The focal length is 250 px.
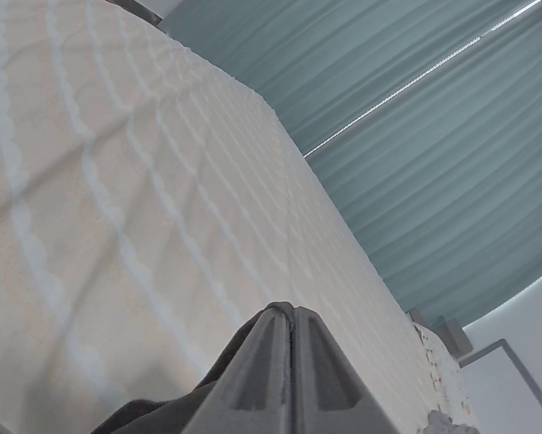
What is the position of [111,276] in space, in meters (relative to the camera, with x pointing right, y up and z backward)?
(-0.123, -0.049, -0.176)

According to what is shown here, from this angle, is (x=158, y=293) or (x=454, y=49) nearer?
(x=158, y=293)

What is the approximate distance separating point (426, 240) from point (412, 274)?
0.26 metres

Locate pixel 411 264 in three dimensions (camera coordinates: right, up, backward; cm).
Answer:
(92.5, -33.8, -151.1)

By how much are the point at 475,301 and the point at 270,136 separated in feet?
6.00

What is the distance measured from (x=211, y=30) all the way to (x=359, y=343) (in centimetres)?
202.7

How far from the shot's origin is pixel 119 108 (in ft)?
0.86

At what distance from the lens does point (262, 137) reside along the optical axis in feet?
2.54

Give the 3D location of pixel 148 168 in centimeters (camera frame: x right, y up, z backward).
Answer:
(-14.0, 5.3, -26.6)

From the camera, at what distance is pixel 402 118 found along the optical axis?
131.5cm

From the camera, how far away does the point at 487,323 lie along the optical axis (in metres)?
1.35

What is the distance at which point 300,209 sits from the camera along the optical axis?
2.288ft

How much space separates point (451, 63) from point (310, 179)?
1.20m

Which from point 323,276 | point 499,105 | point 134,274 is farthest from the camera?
point 499,105

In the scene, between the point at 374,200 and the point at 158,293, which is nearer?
the point at 158,293

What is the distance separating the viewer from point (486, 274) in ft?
4.48

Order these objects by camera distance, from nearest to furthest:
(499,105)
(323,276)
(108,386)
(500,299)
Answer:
1. (108,386)
2. (323,276)
3. (499,105)
4. (500,299)

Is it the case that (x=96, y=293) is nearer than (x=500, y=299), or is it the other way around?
(x=96, y=293)

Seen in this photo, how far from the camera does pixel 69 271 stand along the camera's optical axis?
0.15m

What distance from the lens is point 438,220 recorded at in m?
1.39

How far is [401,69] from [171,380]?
5.601 ft

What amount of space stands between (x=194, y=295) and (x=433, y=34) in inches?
71.90

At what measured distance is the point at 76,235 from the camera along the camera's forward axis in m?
0.17
